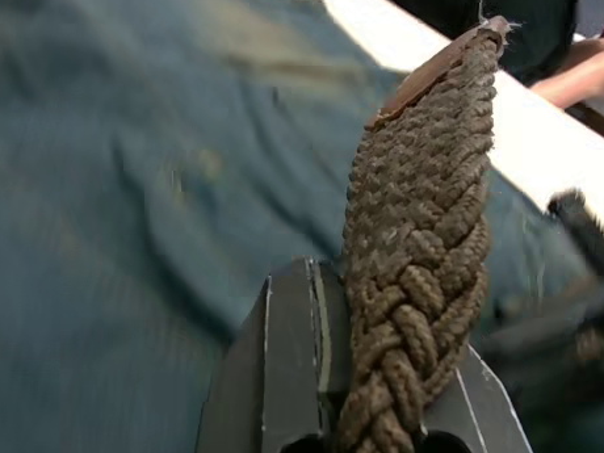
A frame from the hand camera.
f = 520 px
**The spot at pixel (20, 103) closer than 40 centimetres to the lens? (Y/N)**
Y

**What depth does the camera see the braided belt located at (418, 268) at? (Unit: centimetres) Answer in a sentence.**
In camera coordinates, the braided belt located at (418, 268) has a depth of 6 centimetres.

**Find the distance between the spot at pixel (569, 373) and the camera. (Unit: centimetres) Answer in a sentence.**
The camera sees the spot at pixel (569, 373) at a depth of 16 centimetres.

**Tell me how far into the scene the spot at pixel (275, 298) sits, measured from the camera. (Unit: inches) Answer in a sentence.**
The spot at pixel (275, 298) has a depth from the camera of 3 inches.

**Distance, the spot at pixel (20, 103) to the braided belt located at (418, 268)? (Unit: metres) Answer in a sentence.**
The distance separating the spot at pixel (20, 103) and the braided belt located at (418, 268) is roughly 0.25 metres.

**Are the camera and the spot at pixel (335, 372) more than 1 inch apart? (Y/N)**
Y

